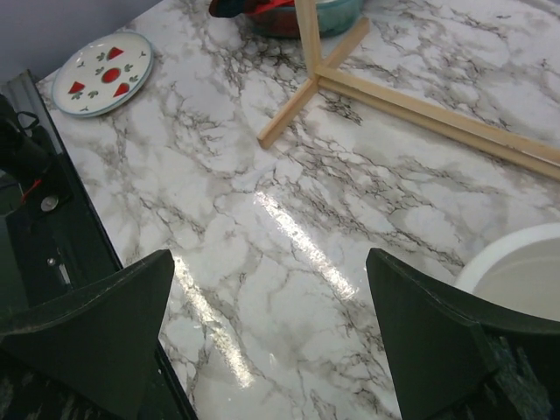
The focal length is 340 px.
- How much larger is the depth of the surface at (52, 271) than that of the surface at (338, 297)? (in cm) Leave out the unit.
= 9
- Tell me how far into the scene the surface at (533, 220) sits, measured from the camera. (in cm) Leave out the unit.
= 38
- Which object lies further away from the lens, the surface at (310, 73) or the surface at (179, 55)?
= surface at (179, 55)
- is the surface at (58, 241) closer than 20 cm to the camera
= nope
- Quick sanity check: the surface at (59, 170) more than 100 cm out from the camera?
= nope
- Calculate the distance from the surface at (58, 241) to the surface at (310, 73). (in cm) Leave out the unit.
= 44
